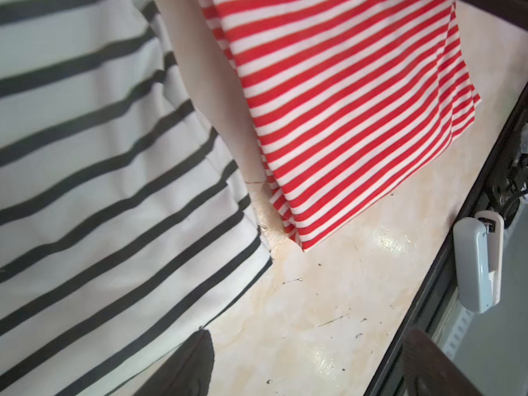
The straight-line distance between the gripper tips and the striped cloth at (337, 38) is 14.4 centimeters.
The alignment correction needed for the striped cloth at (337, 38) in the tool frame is 2.1 centimeters to the right and 9.5 centimeters up.
